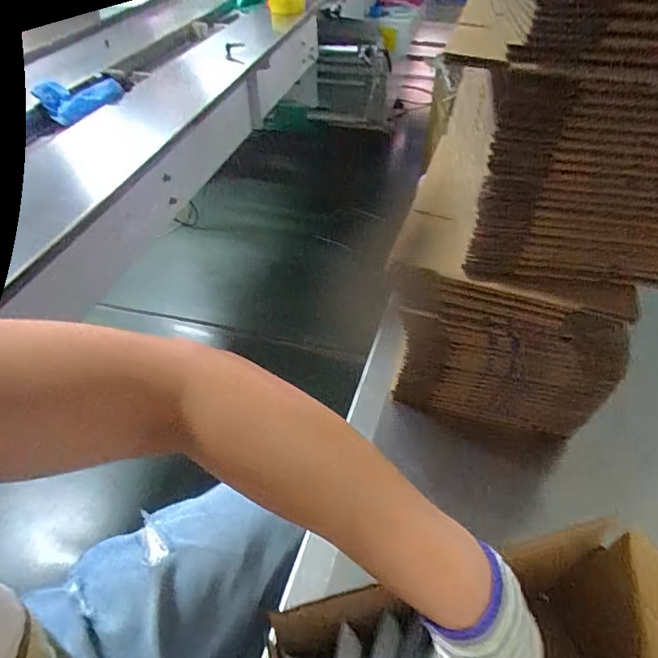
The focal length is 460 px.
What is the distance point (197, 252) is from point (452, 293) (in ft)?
5.893

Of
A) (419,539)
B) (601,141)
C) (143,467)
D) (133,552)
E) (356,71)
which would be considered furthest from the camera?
(356,71)

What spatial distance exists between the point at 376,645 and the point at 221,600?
24.3cm

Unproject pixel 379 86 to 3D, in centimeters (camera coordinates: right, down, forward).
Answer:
(23.1, -110.9, 211.4)

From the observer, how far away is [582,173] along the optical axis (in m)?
0.342

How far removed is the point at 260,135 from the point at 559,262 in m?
1.913

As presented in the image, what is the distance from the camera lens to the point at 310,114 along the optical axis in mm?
1885

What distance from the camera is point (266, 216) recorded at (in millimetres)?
2197

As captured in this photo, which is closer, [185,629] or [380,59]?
[185,629]

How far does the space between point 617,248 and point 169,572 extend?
0.503 meters

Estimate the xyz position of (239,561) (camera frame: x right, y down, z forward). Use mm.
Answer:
(-90, 236, 468)

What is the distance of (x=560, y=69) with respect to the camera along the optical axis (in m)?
0.304

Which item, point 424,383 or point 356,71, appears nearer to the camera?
point 424,383

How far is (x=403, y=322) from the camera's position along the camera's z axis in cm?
47.3

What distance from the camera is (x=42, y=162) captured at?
5.459ft

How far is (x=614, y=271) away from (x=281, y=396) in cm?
30.5

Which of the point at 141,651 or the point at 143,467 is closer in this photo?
the point at 141,651

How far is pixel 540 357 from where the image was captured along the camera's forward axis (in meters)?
0.451

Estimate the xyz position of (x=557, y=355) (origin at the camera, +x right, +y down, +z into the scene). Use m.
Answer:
(0.219, 0.025, 0.442)

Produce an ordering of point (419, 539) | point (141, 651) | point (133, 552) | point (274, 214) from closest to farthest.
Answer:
1. point (419, 539)
2. point (141, 651)
3. point (133, 552)
4. point (274, 214)

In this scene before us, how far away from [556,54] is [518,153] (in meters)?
0.063

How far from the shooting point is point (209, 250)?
2.041 m

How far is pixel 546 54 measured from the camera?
0.986ft
